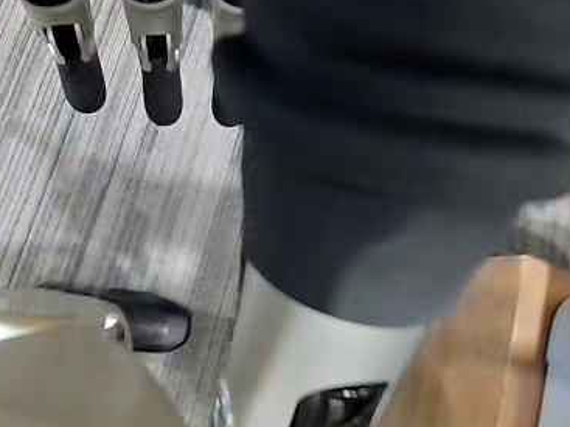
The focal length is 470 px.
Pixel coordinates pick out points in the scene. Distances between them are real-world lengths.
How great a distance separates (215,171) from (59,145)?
193 mm

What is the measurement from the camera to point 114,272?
0.531m

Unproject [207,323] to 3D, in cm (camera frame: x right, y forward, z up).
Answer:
(-9.3, 55.0, -13.2)

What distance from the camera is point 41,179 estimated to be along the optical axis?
530mm

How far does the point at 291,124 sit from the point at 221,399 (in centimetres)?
7.3

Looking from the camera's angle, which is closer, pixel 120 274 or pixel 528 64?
pixel 528 64

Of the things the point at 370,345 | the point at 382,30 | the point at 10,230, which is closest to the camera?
the point at 382,30

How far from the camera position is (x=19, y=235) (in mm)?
509

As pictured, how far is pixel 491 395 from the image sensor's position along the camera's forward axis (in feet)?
1.624

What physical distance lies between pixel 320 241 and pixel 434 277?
0.016 metres

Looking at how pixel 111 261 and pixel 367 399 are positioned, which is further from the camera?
pixel 111 261

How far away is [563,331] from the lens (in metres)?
0.456

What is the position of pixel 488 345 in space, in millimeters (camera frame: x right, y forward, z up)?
(209, 521, -138)

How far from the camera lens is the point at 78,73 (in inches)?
6.41

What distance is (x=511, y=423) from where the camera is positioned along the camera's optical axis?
46.6 centimetres

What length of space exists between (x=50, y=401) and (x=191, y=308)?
398 millimetres

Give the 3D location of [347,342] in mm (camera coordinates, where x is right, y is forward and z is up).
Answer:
(9, 70, -19)

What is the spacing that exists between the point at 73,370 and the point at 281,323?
0.489ft

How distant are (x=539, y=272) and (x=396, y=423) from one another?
232mm

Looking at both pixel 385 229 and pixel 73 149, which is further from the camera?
pixel 73 149

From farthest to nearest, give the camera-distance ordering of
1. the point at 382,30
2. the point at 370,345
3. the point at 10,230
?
1. the point at 10,230
2. the point at 370,345
3. the point at 382,30

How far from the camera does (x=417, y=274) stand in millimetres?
63

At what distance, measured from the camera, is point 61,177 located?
0.537 metres
